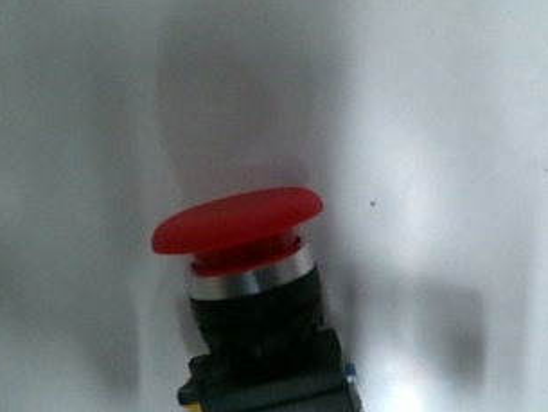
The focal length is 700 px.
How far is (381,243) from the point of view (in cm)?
18.6

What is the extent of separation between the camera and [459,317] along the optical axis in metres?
0.19

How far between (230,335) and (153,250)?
1.09 inches

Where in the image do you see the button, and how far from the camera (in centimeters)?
(256, 344), 16.0 centimeters

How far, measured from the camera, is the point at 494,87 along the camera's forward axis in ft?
0.59

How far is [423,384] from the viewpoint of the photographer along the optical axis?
0.19 m

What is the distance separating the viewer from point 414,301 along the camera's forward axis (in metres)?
0.19

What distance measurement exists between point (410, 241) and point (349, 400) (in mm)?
48

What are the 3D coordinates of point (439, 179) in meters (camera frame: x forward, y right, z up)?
(0.184, 0.045, 0.007)

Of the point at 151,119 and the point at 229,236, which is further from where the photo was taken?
the point at 151,119

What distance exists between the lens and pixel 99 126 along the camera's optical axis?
18.6 cm

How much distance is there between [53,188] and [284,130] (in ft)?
0.20

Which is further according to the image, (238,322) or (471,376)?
(471,376)

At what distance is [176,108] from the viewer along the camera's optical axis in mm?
184

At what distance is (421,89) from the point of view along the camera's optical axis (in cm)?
18.2

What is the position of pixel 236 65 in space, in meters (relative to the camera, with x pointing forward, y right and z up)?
(0.182, -0.009, 0.036)
